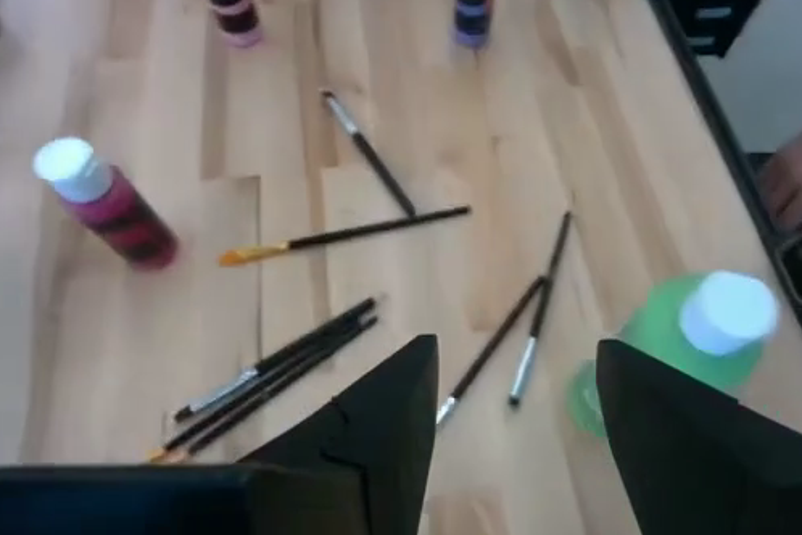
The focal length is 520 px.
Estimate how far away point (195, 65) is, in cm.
42.1
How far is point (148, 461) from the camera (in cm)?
29.2
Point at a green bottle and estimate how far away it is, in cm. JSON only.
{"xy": [704, 321], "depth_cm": 18.6}
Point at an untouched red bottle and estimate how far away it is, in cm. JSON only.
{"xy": [103, 200], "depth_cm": 27.8}
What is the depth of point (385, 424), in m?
0.069
